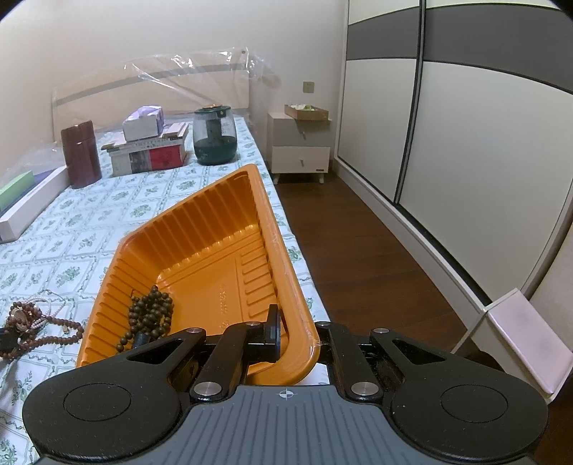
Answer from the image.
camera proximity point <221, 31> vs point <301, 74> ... point <221, 31>
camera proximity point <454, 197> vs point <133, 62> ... point <454, 197>
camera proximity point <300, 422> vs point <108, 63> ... point <300, 422>
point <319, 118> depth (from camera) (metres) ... 1.51
